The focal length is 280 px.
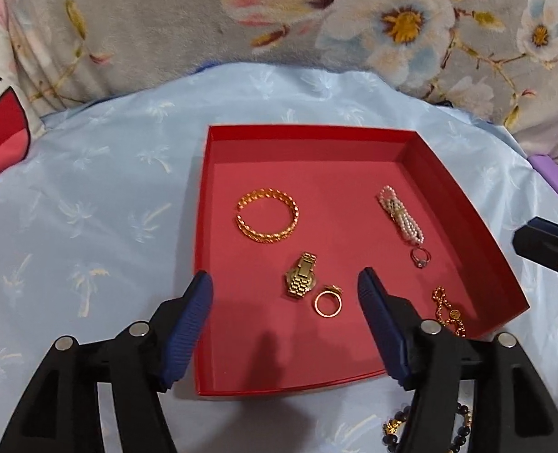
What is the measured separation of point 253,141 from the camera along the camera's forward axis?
28.3 centimetres

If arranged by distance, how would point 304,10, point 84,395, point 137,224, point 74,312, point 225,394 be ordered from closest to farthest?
1. point 84,395
2. point 225,394
3. point 74,312
4. point 137,224
5. point 304,10

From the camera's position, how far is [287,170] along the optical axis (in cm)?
29.6

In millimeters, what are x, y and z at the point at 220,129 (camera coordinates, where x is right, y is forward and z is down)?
(-60, 265, -97)

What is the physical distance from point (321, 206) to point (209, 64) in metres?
0.28

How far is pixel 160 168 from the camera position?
27.9 centimetres

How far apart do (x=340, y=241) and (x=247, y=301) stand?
0.10m

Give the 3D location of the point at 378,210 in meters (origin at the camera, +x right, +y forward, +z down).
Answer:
(0.101, 0.272, -0.015)

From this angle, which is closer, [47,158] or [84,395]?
[84,395]

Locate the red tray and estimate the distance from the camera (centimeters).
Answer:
[442,207], 26.0 centimeters

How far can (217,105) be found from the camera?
345 mm

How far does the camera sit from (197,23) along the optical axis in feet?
0.96

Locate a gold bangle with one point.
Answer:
(268,216)

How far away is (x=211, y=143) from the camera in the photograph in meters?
0.27

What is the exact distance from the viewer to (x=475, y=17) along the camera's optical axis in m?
0.26

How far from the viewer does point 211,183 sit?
26.5 centimetres

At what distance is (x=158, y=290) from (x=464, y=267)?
0.900ft

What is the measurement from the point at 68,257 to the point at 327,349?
22.9 cm

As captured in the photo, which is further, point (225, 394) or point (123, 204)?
point (123, 204)
